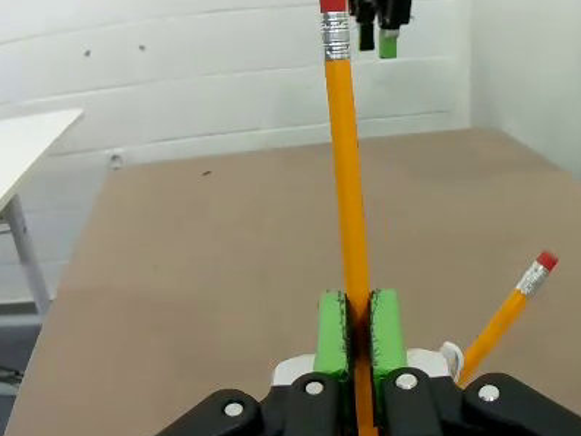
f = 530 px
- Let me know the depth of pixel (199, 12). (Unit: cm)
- Looks like 151.3 centimetres.
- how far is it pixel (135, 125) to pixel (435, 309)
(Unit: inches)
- Looks like 56.8 inches.
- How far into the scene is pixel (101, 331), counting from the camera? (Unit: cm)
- Somewhere near 40.7 centimetres.
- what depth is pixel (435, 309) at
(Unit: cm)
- Maybe 40.0 centimetres.
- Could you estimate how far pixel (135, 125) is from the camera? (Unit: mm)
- 1652 millimetres, roughly.
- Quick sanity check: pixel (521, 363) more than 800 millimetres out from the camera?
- No.
